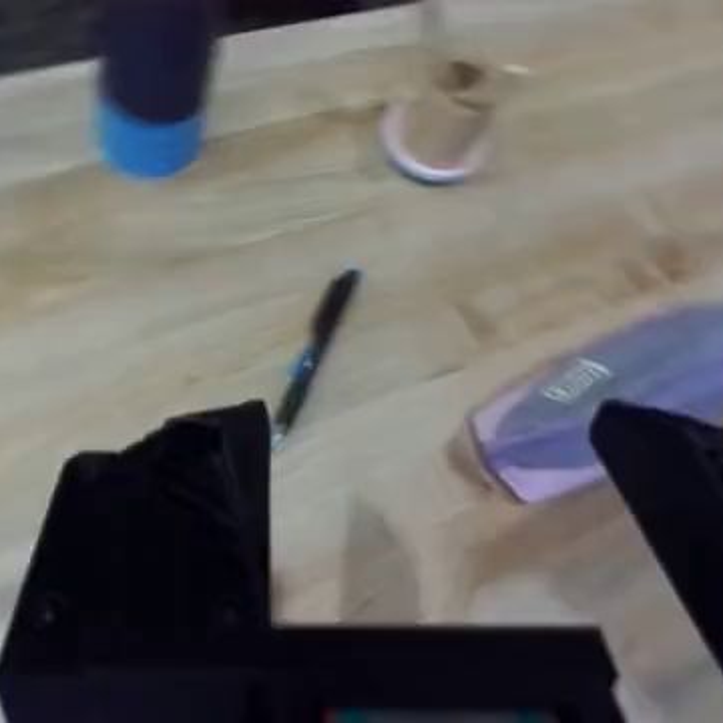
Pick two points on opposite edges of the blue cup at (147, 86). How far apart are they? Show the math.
Physical size ≈ 6.6 cm
Opposite edges: (99, 82), (205, 91)
Apparent size = √((205 - 99)² + (91 - 82)²) = 106 px
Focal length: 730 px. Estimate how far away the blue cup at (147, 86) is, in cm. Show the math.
Distance from the camera = focal length · physical size / apparent size = 730 · 6.6 / 106 = 45.5 cm
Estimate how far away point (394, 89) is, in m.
0.594
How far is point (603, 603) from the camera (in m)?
0.472
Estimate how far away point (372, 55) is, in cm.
60.2
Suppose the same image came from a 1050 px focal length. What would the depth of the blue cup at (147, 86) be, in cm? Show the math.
Distance from the camera = focal length · physical size / apparent size = 1050 · 6.6 / 106 = 65.4 cm
